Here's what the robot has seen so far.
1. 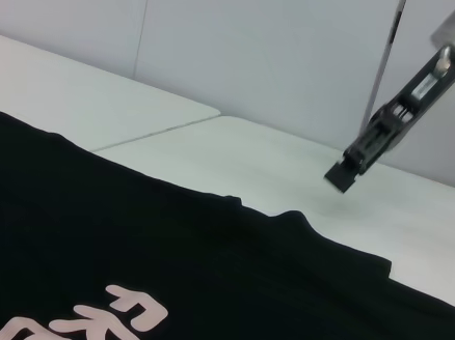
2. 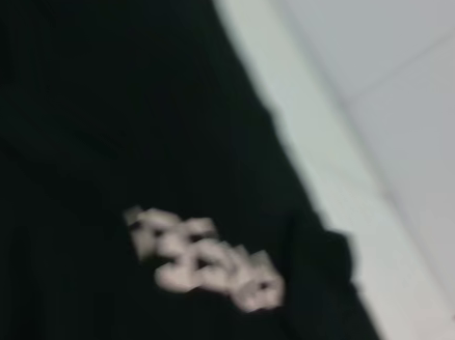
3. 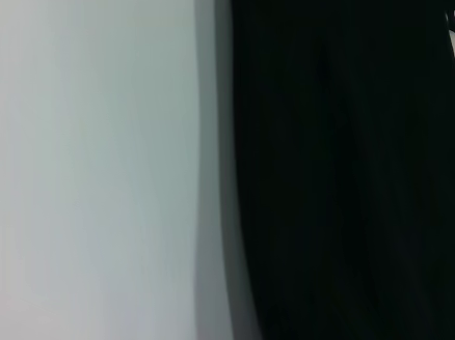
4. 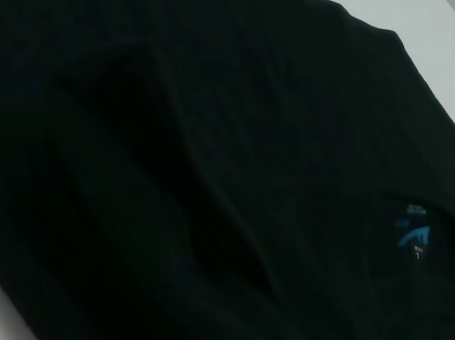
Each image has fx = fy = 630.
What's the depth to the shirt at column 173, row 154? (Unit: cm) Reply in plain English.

The camera is separated from the shirt at column 173, row 154 by 27.2 centimeters.

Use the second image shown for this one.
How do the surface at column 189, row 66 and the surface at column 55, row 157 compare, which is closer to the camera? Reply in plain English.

Of the surface at column 189, row 66 and the surface at column 55, row 157, the one in front from the camera's view is the surface at column 55, row 157.

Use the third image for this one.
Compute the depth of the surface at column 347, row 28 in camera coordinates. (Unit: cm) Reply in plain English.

The depth of the surface at column 347, row 28 is 25.4 centimeters.

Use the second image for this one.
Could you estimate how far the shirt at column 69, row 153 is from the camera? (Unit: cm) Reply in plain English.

From the lens, the shirt at column 69, row 153 is about 34.7 centimeters away.

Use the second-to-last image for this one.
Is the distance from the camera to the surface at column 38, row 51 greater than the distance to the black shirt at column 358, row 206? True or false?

false

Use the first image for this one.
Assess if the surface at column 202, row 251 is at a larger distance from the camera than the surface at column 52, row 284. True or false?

true

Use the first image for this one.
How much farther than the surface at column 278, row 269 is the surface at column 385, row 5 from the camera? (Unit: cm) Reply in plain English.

The difference in camera distance, the surface at column 385, row 5 minus the surface at column 278, row 269, is 30.8 centimeters.

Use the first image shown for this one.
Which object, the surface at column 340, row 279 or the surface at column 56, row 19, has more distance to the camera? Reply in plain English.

Comparing the surface at column 340, row 279 with the surface at column 56, row 19, the object at greater depth is the surface at column 56, row 19.

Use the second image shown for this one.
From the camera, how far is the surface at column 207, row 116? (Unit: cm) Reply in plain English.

The surface at column 207, row 116 sits 56.3 centimeters from the camera.

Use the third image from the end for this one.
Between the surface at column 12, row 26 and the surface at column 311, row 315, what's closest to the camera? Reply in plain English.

Weighing the surface at column 12, row 26 against the surface at column 311, row 315 for camera distance, the nearer is the surface at column 12, row 26.

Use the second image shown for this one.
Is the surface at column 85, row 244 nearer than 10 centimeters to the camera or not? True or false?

false

